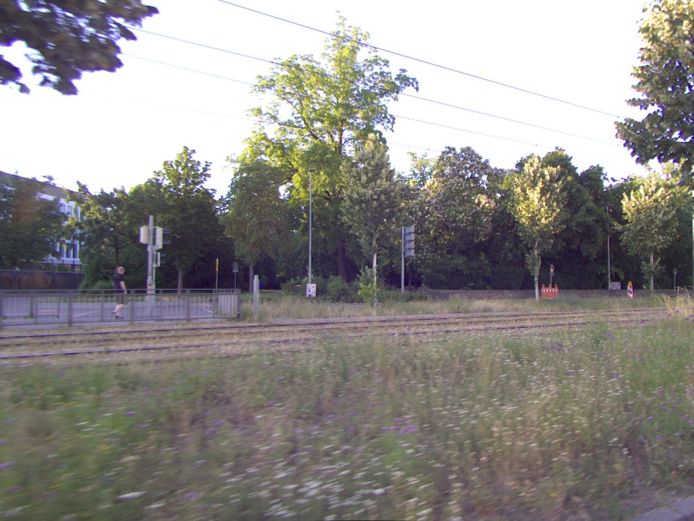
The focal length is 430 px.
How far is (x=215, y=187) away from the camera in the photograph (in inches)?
1395

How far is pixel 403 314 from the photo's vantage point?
1477 centimetres

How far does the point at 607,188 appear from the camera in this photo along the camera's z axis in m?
44.3

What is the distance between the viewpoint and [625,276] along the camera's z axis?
1710 inches

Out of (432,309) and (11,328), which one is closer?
(11,328)

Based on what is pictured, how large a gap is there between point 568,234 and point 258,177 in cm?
3329

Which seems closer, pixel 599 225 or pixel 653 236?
pixel 653 236

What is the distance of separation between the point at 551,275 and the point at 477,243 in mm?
7589

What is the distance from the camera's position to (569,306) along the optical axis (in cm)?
1935

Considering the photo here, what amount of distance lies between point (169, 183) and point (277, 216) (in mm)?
11039

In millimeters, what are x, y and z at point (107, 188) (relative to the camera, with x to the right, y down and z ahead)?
(-18948, -5503, 34928)

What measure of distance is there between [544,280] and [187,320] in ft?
114

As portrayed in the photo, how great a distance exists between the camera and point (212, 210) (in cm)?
3613

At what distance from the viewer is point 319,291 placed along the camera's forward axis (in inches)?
1178

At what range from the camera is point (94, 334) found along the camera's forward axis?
10418mm

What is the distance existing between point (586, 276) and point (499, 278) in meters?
11.5

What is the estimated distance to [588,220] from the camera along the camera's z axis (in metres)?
36.4

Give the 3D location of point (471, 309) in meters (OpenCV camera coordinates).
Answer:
(5.16, 1.95, 17.48)

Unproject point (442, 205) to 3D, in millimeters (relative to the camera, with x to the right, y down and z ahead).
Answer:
(7688, -4207, 33883)

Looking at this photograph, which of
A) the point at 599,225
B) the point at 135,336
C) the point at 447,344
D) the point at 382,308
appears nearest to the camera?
the point at 447,344

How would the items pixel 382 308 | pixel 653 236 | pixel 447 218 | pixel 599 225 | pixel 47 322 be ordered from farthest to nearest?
pixel 599 225, pixel 447 218, pixel 653 236, pixel 382 308, pixel 47 322

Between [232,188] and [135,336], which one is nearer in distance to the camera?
[135,336]

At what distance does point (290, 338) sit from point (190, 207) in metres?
26.0
